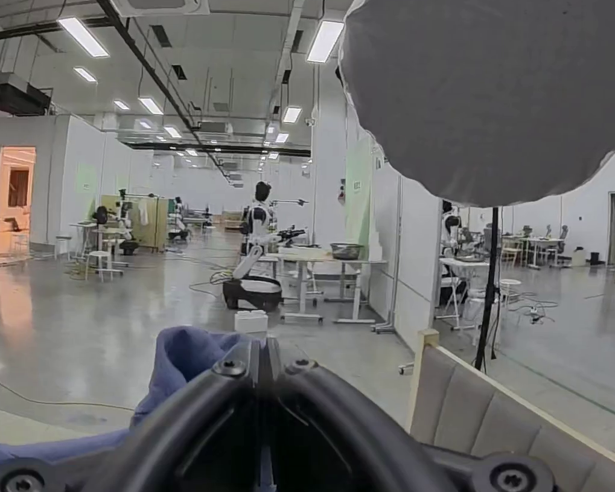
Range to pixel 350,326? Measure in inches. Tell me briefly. Seen from the camera, pixel 350,326 lies at a depth of 147.4 inches.
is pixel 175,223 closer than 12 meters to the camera Yes.
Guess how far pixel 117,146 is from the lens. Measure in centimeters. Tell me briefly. The z-distance from the camera to pixel 117,146 is 653.2 centimeters.
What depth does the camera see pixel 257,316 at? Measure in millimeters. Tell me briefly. In this image, the depth of pixel 257,316 is roughly 3371 millimeters.
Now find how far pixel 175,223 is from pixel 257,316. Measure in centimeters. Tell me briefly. A straight line from pixel 257,316 to pixel 175,223 would be 424.0 centimeters long.
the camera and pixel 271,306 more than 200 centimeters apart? Yes.
